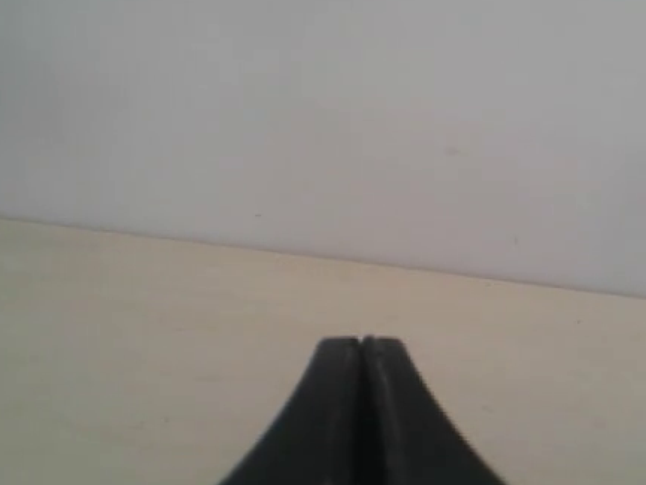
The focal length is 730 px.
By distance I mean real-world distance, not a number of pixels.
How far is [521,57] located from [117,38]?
34.5 centimetres

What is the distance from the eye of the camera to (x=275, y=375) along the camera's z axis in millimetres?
520

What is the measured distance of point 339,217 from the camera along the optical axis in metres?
0.694

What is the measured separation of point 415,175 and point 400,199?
0.090 feet

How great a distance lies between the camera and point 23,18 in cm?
60.8

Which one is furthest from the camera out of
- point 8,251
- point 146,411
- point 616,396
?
point 8,251

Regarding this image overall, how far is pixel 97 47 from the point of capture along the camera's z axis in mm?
619

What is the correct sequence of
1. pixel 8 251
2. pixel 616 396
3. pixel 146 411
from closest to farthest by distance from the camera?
pixel 146 411, pixel 616 396, pixel 8 251

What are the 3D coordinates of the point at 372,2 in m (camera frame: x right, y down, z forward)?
(0.041, -0.202, 0.605)

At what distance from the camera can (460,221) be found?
69.9 centimetres

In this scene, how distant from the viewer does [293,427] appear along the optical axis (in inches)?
3.49

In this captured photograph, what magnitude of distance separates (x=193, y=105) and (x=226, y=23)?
78 mm

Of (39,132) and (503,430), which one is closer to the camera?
(503,430)

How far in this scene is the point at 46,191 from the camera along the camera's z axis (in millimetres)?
677

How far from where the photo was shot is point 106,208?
685 mm

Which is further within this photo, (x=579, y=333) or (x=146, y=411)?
(x=579, y=333)

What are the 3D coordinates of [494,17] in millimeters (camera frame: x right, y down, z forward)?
(146, -192, 611)

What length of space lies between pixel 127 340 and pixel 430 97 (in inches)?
12.77

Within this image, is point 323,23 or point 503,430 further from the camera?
point 323,23

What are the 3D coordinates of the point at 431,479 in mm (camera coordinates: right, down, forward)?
(11, 24, 77)

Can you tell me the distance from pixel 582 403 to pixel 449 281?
0.193 metres

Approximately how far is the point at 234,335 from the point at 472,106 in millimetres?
289

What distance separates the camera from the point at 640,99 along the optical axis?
2.119 ft
